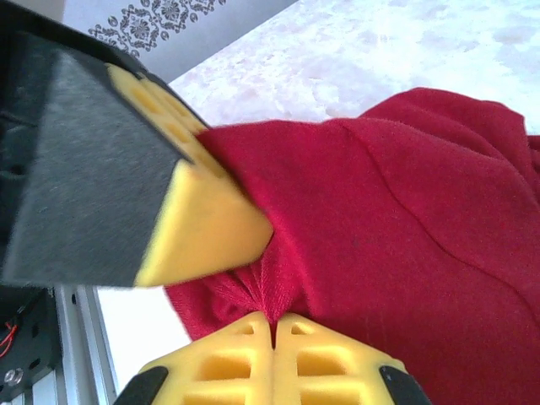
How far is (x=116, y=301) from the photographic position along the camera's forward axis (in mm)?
306

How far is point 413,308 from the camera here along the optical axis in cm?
11.5

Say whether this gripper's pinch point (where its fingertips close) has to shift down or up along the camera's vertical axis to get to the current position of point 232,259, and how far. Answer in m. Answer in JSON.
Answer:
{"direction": "up", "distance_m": 0.020}

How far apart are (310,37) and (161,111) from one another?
0.455 metres

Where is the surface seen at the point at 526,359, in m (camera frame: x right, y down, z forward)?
(0.100, 0.060, 0.128)

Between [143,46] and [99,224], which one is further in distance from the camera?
[143,46]

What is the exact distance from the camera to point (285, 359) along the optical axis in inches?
2.62

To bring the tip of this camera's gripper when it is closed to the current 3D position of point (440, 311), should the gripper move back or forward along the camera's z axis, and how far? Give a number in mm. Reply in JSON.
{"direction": "forward", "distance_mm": 25}

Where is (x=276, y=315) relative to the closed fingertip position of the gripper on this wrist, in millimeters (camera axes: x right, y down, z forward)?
(1, -6, -3)

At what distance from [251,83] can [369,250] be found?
0.394 metres

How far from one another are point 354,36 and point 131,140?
45.3 centimetres

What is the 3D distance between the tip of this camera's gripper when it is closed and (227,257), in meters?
0.024

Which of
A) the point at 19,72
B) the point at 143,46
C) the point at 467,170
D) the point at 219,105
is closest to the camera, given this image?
the point at 19,72

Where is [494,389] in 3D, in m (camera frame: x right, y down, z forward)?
(0.085, 0.069, 0.124)

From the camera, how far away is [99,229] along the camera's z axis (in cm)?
7.8

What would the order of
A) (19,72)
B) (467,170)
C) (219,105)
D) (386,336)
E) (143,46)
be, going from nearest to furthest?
(19,72)
(386,336)
(467,170)
(219,105)
(143,46)

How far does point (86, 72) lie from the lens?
69 mm

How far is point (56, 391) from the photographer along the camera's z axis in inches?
10.67

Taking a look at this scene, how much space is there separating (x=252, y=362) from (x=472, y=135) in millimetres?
205

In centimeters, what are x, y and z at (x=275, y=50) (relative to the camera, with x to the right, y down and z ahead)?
(0.8, -23.2, 49.1)

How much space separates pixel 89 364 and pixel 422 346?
0.900ft

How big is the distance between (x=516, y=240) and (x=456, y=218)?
3.5cm

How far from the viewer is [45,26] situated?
8.5cm

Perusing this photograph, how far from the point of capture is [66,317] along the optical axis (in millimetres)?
308

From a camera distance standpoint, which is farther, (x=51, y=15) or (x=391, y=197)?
(x=51, y=15)

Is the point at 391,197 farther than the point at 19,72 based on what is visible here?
Yes

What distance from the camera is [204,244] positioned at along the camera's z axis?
8.6 cm
